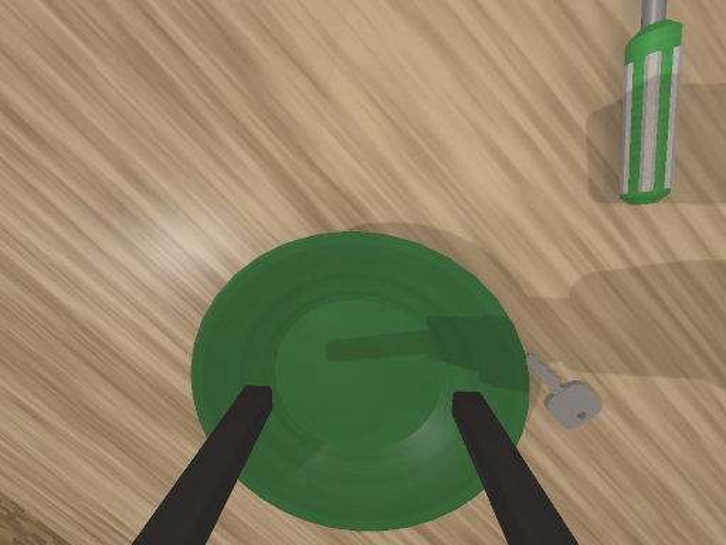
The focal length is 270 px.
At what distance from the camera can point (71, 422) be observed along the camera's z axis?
0.159m

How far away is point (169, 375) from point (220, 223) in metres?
0.090

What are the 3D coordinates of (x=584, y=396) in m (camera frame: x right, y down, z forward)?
(0.107, 0.060, 0.131)

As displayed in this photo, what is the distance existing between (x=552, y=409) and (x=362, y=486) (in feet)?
0.340

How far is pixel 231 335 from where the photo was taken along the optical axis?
0.403 feet

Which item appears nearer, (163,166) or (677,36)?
(677,36)

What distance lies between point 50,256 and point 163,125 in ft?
0.300

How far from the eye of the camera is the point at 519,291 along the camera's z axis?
12.5 centimetres

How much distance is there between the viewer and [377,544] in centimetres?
16.4

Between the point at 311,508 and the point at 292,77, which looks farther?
the point at 311,508

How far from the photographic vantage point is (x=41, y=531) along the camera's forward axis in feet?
4.996

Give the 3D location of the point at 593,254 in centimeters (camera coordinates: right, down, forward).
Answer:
(10.2, -0.8, 11.9)

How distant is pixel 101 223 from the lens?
13.1cm

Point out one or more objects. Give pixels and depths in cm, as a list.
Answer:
- screwdriver (650, 107): 9.5 cm
- plate (359, 376): 13.5 cm
- key (566, 396): 13.2 cm

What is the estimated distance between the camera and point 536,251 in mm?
121

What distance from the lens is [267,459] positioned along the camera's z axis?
138 mm

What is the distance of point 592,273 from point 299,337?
0.452 ft

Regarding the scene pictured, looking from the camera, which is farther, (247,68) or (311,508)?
(311,508)
